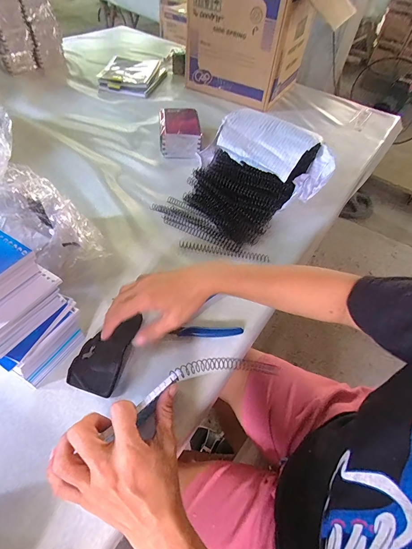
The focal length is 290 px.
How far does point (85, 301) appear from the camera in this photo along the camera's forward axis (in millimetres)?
443

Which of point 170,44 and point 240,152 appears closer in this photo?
point 240,152

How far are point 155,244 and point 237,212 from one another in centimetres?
16.2

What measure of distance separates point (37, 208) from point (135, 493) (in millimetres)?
357

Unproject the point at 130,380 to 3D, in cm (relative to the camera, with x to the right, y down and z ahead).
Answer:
(-9.5, 13.3, 36.8)

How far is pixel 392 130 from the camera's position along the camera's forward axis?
2.977 feet

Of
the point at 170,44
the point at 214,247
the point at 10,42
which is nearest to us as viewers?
the point at 214,247

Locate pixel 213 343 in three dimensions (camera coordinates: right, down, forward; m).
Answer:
(0.011, 0.096, 0.410)

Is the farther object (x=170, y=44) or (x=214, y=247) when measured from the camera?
(x=170, y=44)

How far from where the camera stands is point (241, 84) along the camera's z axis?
850 millimetres

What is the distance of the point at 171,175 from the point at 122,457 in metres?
0.53

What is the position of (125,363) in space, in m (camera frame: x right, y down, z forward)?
(-0.103, 0.113, 0.372)

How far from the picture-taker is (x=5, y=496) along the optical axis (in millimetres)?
294

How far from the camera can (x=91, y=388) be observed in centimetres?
35.7

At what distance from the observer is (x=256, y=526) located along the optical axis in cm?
39.3

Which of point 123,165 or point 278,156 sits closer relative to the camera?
point 278,156

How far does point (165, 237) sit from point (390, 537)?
0.46 meters

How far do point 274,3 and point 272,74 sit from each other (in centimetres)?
14.3

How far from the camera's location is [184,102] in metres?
0.87

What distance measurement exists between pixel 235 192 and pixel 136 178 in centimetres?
22.1

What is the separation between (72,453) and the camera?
0.24 meters

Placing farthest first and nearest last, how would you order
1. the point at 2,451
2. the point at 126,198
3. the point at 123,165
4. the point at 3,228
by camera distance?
1. the point at 123,165
2. the point at 126,198
3. the point at 3,228
4. the point at 2,451

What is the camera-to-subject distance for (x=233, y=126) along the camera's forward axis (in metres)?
0.56
